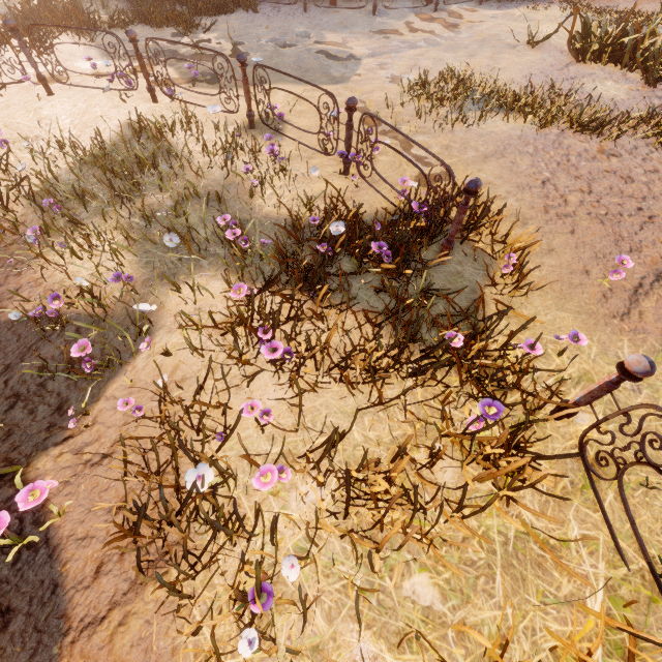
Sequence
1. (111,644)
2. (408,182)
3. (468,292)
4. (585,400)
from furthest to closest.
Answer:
(408,182) → (468,292) → (585,400) → (111,644)

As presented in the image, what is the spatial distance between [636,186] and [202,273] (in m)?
6.13

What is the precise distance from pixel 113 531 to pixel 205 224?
3.26 m

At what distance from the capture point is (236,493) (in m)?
2.35

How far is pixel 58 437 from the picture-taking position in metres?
2.76

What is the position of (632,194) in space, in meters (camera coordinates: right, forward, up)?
(4.26, 4.68, 1.92)

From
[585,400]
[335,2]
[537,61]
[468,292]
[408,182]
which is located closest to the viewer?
[585,400]

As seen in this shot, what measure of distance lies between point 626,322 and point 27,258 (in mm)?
6913

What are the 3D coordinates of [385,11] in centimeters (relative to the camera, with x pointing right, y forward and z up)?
(162, 988, 952)

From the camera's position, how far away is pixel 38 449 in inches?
105

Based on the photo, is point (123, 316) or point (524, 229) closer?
point (123, 316)

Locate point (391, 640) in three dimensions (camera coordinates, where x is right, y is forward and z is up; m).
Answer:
(0.31, 1.72, -1.61)

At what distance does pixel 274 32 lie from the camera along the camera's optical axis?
27.6 feet

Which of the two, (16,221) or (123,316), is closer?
(123,316)

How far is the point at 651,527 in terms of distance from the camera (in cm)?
227

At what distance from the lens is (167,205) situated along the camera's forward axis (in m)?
4.48

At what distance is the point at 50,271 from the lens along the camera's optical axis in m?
4.04

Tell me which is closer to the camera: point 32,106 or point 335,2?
point 32,106

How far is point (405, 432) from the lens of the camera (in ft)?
8.68

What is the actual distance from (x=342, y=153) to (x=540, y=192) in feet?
9.45

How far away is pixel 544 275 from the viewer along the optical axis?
3.73 meters

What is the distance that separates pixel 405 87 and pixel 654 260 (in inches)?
211

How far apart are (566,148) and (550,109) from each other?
1.20 m
